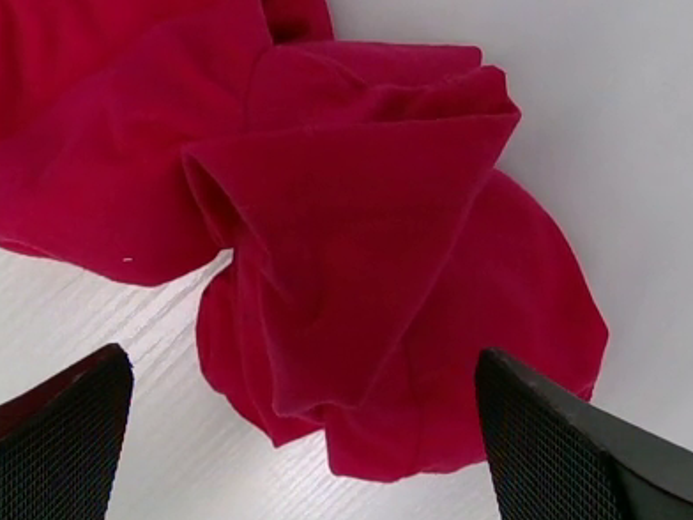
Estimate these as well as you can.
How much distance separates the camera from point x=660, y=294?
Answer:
Approx. 26.6 cm.
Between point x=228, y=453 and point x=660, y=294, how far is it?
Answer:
Approx. 17.8 cm.
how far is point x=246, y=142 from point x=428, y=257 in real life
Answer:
Approx. 5.3 cm.
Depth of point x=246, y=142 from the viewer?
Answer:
Approx. 15.8 cm.
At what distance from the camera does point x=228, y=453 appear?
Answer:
Approx. 27.5 cm.
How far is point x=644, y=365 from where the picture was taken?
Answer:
Approx. 26.9 cm.
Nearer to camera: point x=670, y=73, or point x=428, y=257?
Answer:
Point x=428, y=257.
